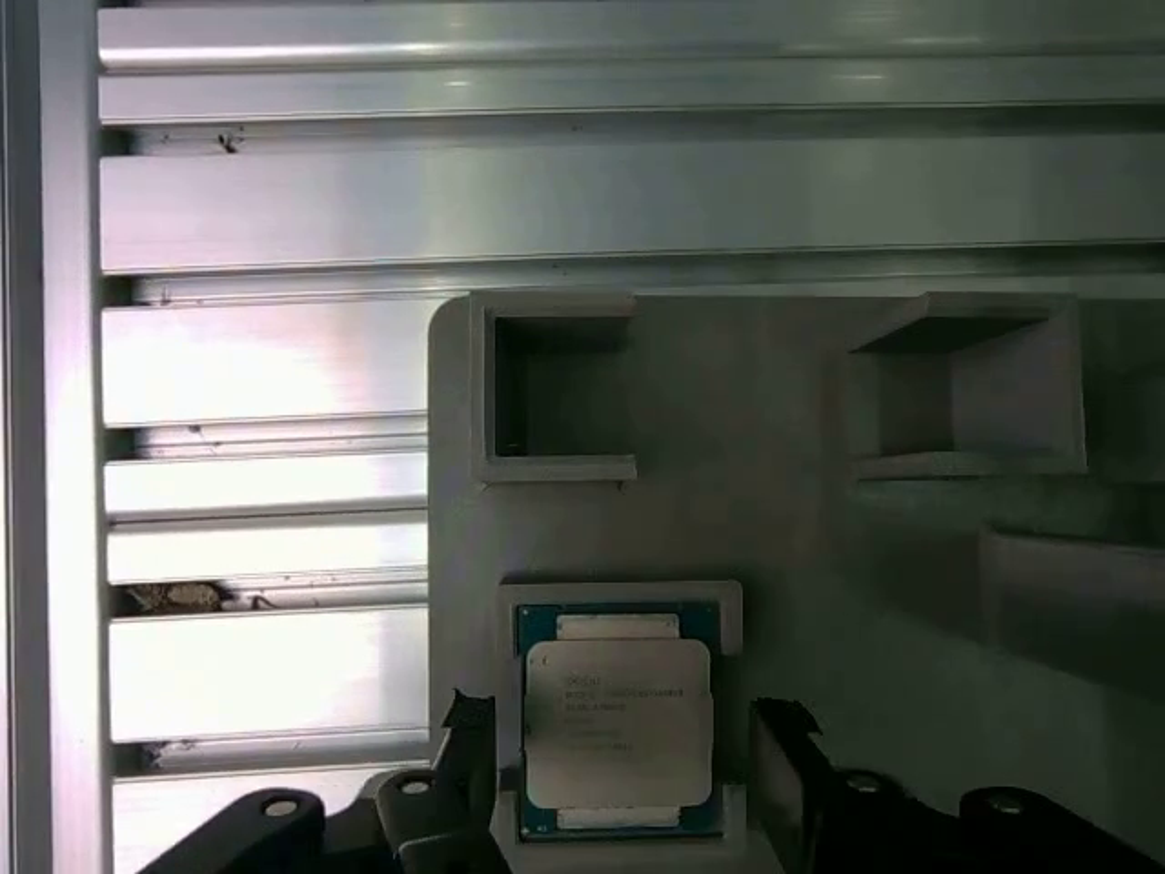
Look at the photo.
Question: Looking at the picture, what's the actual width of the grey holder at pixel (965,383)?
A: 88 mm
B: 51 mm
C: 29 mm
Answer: B

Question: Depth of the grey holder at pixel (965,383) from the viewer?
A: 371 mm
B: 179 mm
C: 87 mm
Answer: B

